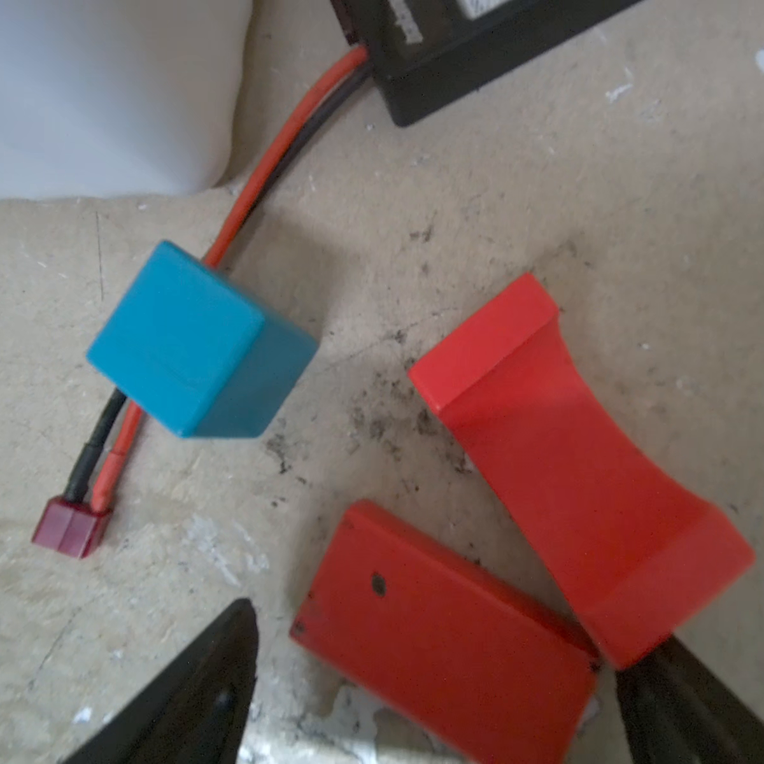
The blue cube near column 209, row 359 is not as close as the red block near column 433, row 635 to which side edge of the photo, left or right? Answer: right
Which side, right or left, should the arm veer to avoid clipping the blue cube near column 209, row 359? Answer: right
